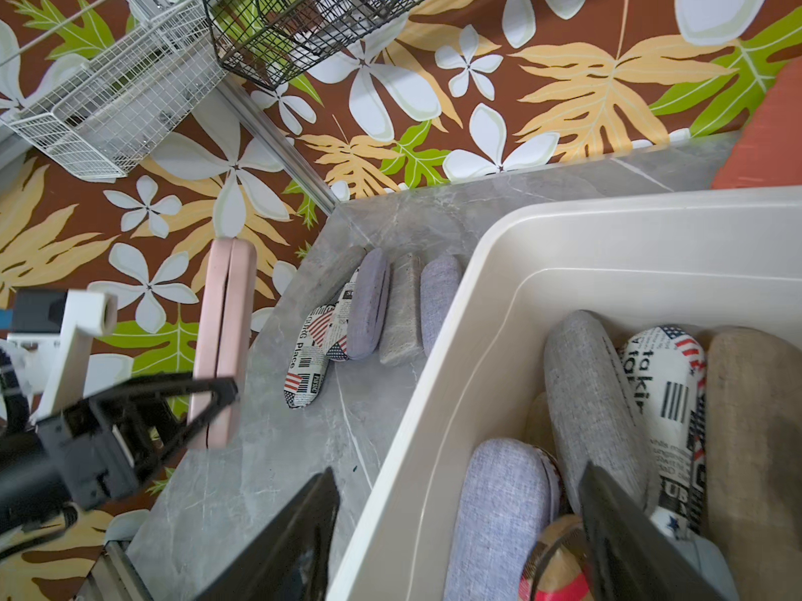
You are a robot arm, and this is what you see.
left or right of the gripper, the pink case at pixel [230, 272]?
left
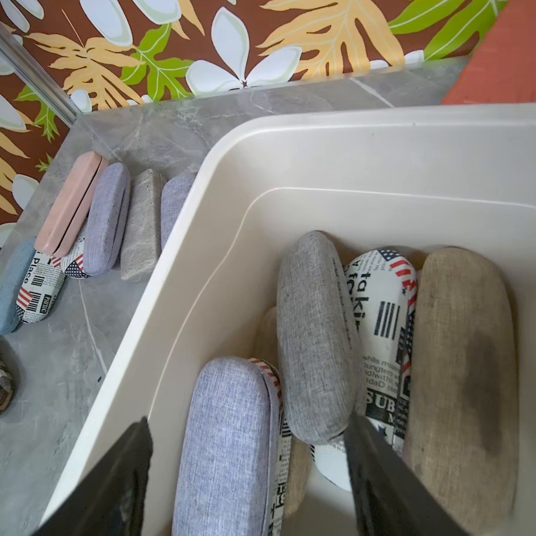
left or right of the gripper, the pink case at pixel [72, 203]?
left
